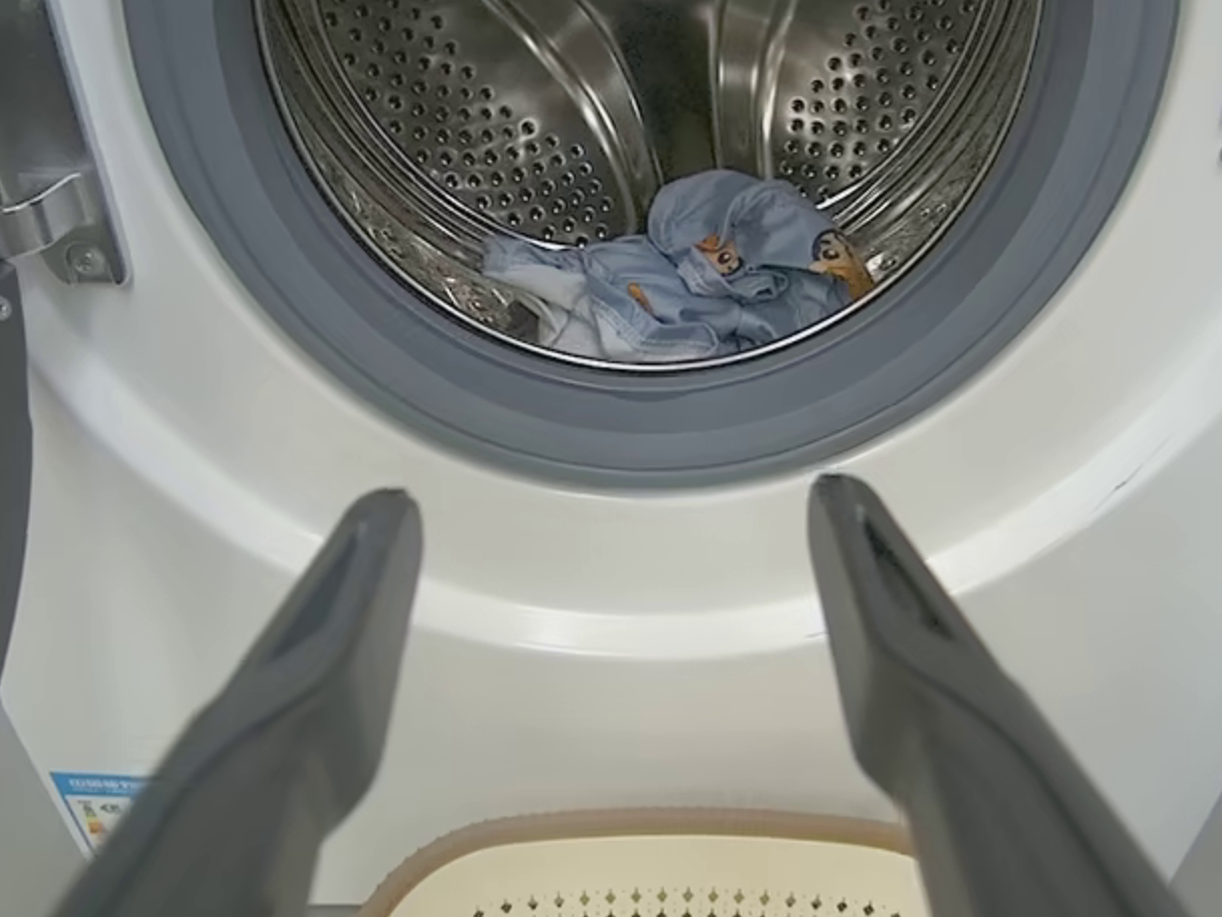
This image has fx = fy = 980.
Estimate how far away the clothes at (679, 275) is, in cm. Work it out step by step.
True size ≈ 15.2 cm
Edges: (539, 321), (835, 226)
Apparent size = √((835 - 539)² + (321 - 226)²) = 311 px
Distance from the camera = focal length · true size / apparent size = 980 · 15.2 / 311 = 47.9 cm
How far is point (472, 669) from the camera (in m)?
0.416
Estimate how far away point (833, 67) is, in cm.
59.9
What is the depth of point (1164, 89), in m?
0.311
